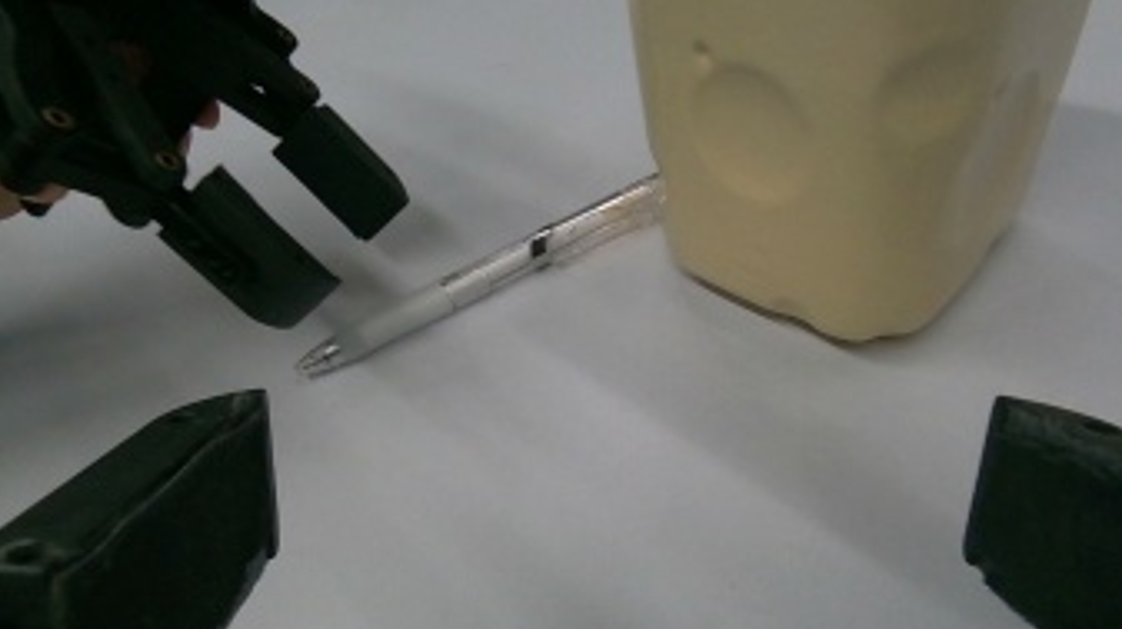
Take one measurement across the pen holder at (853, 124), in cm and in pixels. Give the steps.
Real size ≈ 9.5 cm
Edge pixels: (654, 151), (1040, 151)
Size in pixels = 1040 − 654 = 386 px
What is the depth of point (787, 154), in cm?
15.7
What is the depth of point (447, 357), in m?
0.225
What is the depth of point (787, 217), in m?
0.169
